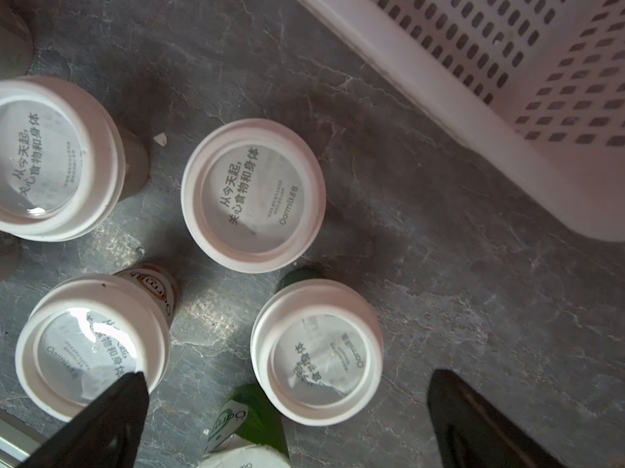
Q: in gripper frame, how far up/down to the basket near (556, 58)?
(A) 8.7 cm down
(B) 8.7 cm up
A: (B) 8.7 cm up
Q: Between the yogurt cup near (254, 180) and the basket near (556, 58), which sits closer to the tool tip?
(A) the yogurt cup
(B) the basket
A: (A) the yogurt cup
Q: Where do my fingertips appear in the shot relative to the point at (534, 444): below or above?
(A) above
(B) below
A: (A) above
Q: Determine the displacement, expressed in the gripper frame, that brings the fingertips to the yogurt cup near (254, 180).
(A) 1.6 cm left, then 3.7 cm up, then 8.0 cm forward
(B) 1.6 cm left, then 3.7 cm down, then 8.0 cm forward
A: (A) 1.6 cm left, then 3.7 cm up, then 8.0 cm forward
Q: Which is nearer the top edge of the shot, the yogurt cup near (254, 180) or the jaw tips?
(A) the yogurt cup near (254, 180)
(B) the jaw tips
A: (A) the yogurt cup near (254, 180)
